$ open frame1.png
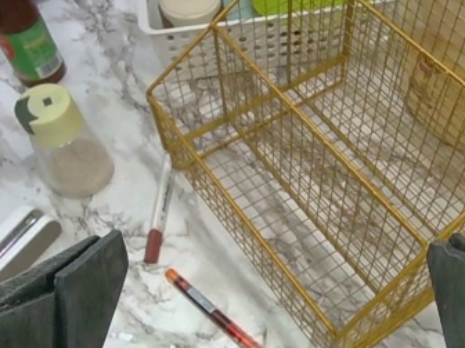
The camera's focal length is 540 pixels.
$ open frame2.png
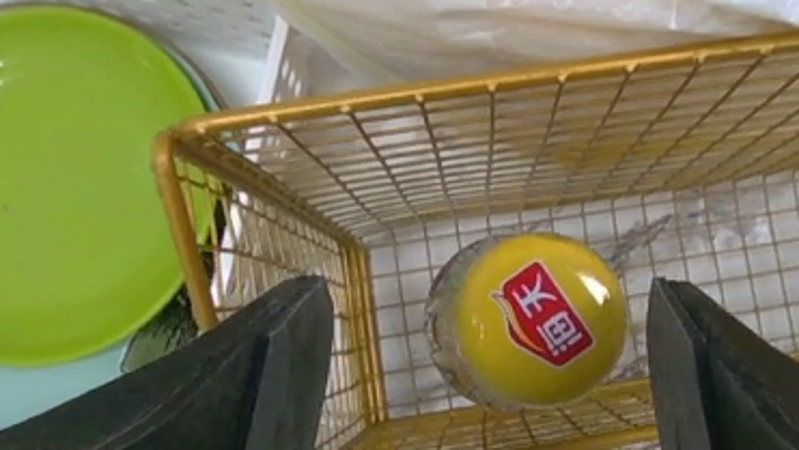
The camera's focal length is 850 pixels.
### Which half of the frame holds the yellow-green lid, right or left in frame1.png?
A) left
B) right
A

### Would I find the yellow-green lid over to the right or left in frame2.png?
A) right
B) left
A

